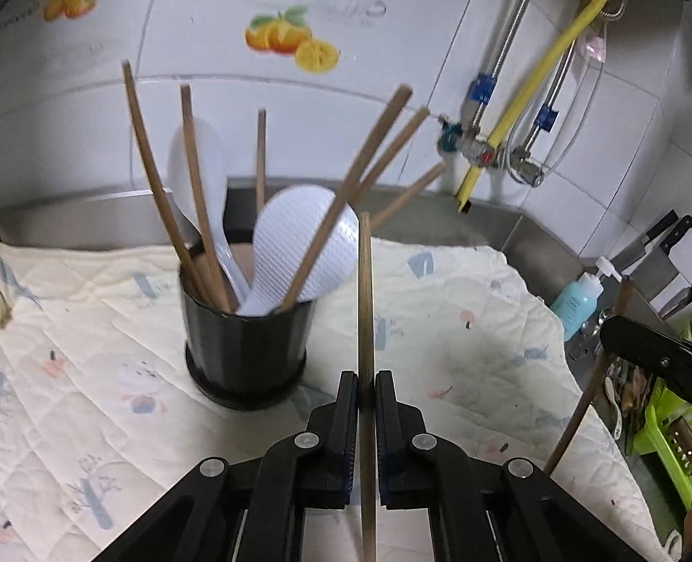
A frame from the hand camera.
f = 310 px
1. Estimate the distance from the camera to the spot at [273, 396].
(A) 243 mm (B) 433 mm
A
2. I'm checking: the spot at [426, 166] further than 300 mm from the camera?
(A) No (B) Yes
B
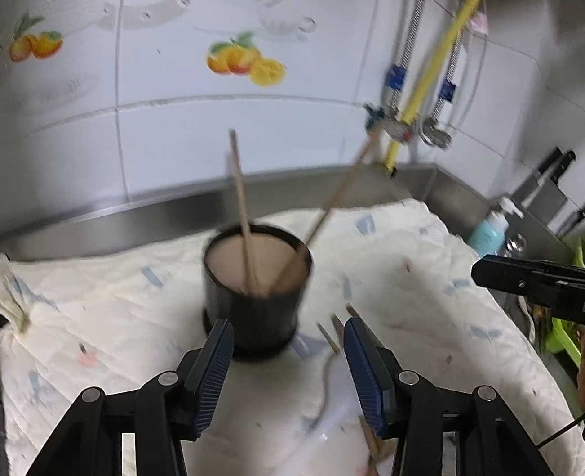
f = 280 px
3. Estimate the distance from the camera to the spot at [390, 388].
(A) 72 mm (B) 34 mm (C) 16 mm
A
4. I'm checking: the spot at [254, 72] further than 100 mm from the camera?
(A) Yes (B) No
A
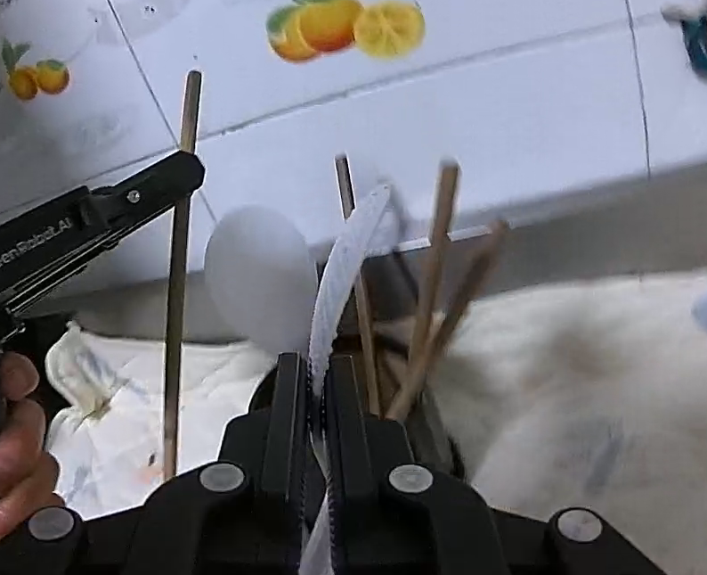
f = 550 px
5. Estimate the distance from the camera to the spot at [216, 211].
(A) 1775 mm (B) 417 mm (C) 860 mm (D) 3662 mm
B
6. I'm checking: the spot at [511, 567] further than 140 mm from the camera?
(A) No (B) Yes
A
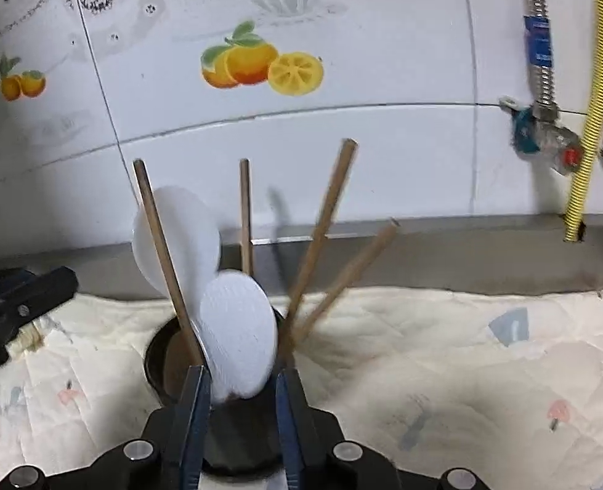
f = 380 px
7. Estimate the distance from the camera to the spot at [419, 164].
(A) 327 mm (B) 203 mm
A
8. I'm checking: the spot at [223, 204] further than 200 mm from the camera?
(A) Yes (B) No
A
